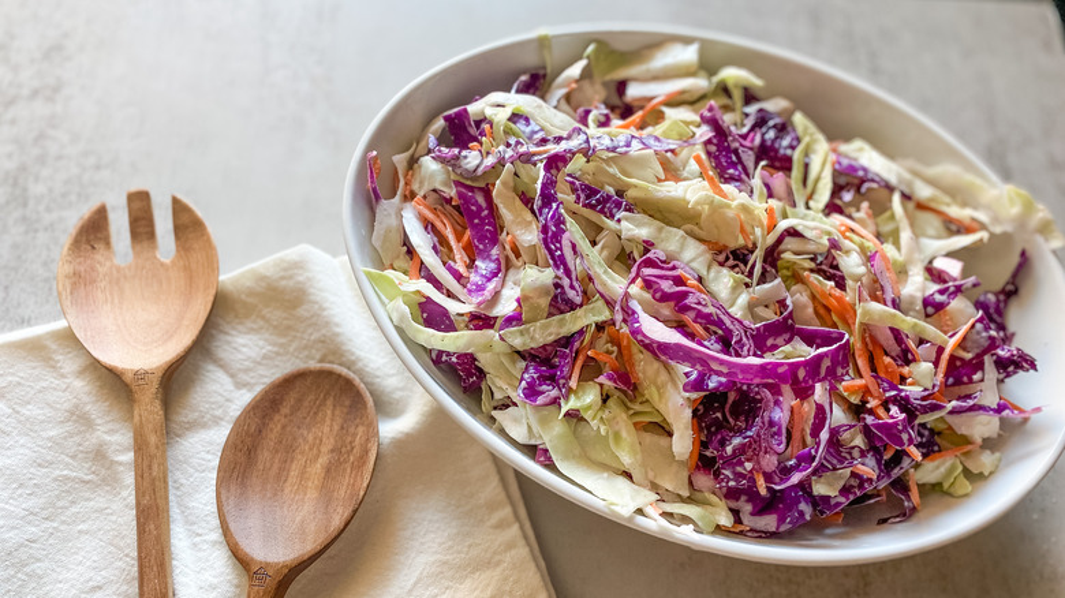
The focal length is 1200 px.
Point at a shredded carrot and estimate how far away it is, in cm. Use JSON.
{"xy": [444, 230], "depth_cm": 47.2}
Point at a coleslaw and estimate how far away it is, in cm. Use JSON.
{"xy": [702, 292], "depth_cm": 44.8}
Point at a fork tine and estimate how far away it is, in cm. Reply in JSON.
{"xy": [141, 223], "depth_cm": 48.8}
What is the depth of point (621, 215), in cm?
46.2
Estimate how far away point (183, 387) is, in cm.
47.7
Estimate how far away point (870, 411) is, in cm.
46.1
